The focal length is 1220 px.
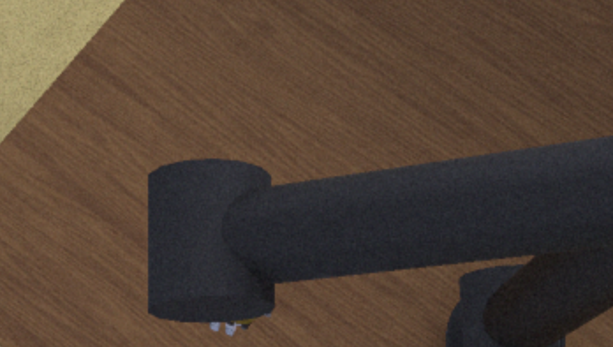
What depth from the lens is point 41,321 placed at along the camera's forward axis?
1.521 metres

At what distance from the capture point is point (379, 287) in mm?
1499

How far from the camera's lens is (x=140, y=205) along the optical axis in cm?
155.9

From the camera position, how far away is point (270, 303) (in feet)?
3.318

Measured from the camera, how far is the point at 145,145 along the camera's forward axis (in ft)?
5.197

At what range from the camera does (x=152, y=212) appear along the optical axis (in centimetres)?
102.5

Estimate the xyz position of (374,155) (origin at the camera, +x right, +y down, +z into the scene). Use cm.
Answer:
(8.7, -2.2, 155.4)

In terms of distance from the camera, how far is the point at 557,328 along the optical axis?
1.181 metres

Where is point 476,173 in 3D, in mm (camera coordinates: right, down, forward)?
(128, 0, 913)

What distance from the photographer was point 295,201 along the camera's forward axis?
97.4 centimetres

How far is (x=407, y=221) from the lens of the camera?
36.43 inches
